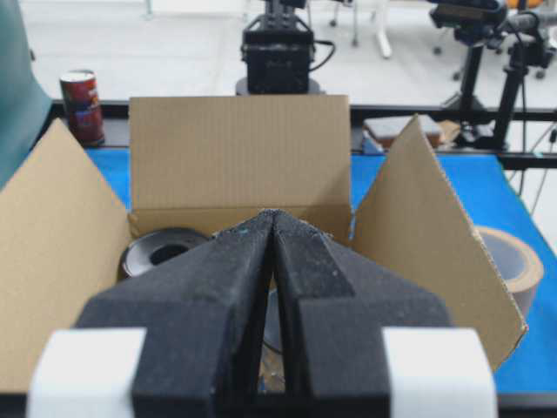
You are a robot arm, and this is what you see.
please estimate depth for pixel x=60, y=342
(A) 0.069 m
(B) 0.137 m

(A)

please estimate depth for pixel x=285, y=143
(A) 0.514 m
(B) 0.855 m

(A)

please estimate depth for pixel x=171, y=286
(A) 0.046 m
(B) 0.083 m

(B)

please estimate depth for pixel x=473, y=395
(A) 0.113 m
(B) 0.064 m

(B)

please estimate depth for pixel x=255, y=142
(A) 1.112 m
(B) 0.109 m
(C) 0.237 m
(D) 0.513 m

(D)

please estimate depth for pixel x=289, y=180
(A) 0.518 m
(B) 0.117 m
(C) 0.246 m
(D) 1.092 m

(A)

